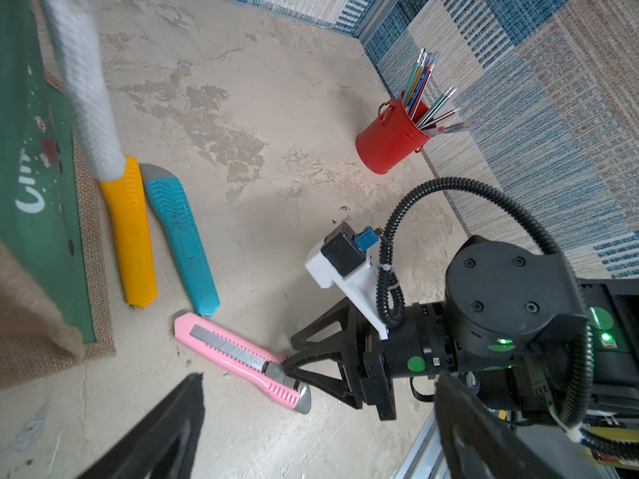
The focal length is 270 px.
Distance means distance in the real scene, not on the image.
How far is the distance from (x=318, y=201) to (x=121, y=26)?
0.316m

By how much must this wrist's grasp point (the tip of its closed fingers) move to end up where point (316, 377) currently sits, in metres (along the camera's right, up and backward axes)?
(-0.003, -0.076, -0.164)

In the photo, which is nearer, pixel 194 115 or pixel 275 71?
pixel 194 115

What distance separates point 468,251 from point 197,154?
0.991ft

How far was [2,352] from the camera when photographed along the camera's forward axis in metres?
0.176

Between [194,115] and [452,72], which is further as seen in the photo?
[452,72]

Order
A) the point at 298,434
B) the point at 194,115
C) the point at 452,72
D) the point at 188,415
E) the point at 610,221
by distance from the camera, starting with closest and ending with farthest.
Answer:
the point at 188,415 → the point at 298,434 → the point at 194,115 → the point at 610,221 → the point at 452,72

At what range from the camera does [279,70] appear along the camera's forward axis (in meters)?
0.460

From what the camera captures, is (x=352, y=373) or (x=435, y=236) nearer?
(x=352, y=373)

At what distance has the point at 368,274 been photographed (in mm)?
221

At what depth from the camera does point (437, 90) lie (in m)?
0.669

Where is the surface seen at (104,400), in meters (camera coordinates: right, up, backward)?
(-0.165, -0.116, -0.209)

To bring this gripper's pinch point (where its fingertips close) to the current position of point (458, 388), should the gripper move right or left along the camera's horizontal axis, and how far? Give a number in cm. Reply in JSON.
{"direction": "right", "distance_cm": 3.8}

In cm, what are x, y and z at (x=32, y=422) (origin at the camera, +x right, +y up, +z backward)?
(-19.6, -11.7, -18.6)

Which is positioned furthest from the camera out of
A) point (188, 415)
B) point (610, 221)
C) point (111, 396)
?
point (610, 221)

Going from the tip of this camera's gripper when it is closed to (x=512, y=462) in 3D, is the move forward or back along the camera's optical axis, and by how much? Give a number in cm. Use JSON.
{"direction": "back", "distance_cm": 4.2}

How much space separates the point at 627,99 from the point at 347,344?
640mm

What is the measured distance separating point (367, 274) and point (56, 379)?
243 mm

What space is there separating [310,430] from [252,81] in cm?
45.0

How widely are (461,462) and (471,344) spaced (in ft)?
0.376

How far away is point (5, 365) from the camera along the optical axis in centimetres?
18.0

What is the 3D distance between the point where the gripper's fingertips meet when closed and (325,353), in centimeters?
15.2

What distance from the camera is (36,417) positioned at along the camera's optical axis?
188 millimetres

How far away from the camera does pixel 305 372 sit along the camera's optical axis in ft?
0.877

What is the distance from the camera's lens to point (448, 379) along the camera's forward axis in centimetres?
7.9

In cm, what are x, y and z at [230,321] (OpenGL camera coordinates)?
(-9.2, -8.0, -28.1)

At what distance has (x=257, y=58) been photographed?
0.441 meters
